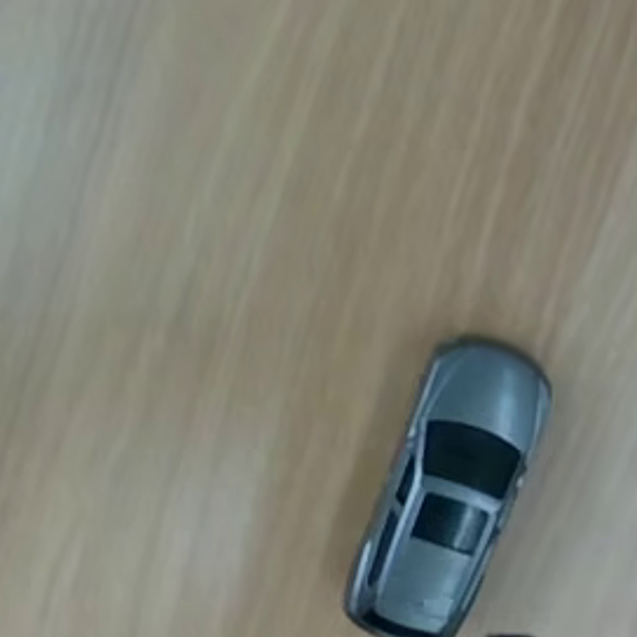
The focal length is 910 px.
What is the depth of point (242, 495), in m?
0.204
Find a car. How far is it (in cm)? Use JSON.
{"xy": [483, 401], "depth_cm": 18.4}
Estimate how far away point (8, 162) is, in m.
0.195
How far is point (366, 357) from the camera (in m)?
0.198
